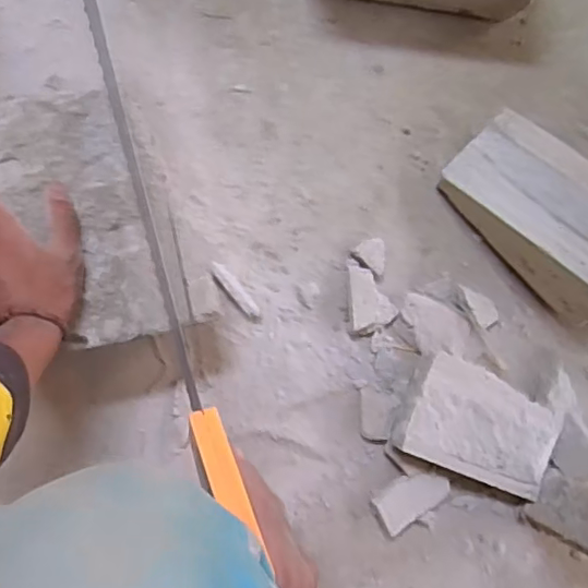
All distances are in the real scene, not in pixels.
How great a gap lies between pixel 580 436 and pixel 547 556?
134 mm

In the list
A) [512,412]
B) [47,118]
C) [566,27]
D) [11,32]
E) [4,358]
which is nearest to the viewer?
[4,358]

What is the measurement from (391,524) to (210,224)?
33.9cm

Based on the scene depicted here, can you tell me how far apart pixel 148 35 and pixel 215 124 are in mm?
101

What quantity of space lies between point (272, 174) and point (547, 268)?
279 millimetres

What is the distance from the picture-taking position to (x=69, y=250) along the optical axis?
454mm

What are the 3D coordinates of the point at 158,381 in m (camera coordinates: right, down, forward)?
(-0.129, 0.083, 0.586)

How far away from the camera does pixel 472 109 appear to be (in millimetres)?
679

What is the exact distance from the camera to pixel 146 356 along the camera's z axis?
583 mm

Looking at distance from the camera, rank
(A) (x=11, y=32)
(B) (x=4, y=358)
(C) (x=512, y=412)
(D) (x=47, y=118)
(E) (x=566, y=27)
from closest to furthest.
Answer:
(B) (x=4, y=358)
(D) (x=47, y=118)
(A) (x=11, y=32)
(C) (x=512, y=412)
(E) (x=566, y=27)

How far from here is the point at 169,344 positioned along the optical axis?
587 millimetres

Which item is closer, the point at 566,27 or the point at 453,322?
the point at 453,322

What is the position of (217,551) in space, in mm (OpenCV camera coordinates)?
(-28, 96, 229)

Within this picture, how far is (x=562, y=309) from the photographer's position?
2.167ft

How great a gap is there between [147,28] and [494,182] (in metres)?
0.355

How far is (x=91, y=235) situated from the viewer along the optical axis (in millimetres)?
481

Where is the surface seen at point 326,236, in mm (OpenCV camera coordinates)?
(31, -56, 629)

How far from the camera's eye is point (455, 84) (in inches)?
26.49

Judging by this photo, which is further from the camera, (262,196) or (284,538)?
(262,196)

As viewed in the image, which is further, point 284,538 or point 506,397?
point 506,397

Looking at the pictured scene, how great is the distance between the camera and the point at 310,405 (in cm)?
62.1

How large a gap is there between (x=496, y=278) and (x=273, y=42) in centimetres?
32.6

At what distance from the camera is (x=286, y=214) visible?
0.626m
